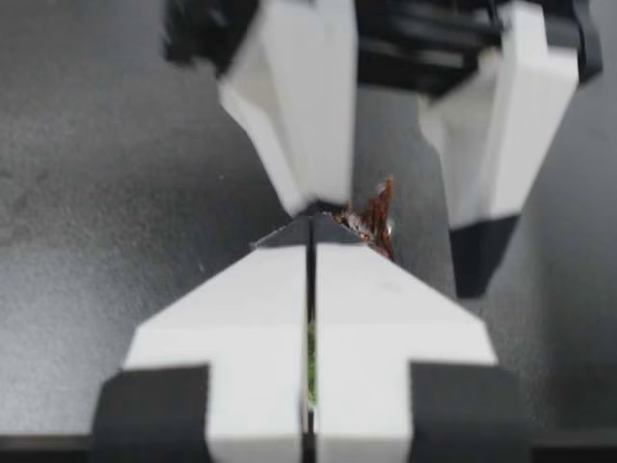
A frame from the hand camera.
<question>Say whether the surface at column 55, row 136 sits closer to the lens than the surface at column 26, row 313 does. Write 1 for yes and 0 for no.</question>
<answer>0</answer>
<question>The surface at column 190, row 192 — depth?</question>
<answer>383 millimeters.</answer>
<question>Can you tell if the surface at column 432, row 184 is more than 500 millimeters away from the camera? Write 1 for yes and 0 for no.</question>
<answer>0</answer>
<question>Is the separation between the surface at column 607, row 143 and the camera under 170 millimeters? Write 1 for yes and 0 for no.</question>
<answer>0</answer>
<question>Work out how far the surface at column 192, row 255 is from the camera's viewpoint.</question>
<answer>361 millimeters.</answer>
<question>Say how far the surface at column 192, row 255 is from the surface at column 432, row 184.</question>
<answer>158 millimeters.</answer>
